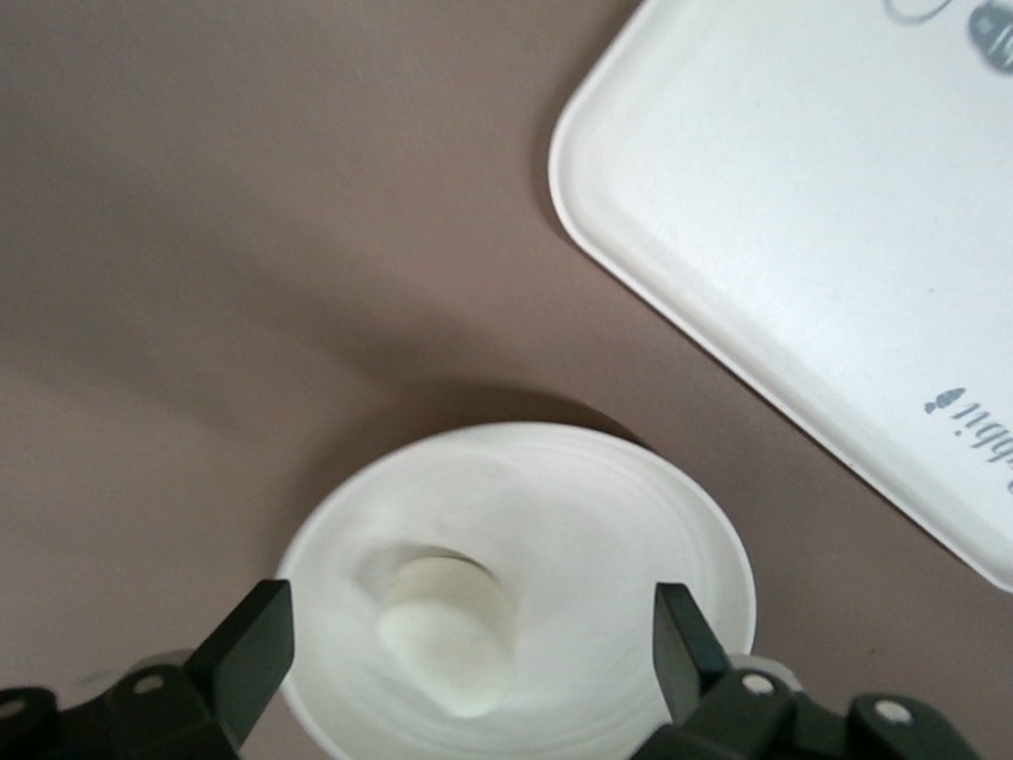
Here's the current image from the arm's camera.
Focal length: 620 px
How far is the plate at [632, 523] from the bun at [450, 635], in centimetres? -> Looks like 9.0 cm.
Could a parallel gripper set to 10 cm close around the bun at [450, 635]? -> Yes
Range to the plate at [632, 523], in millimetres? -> 253 mm, roughly.
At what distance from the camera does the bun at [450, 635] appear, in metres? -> Roughly 0.257 m from the viewpoint.
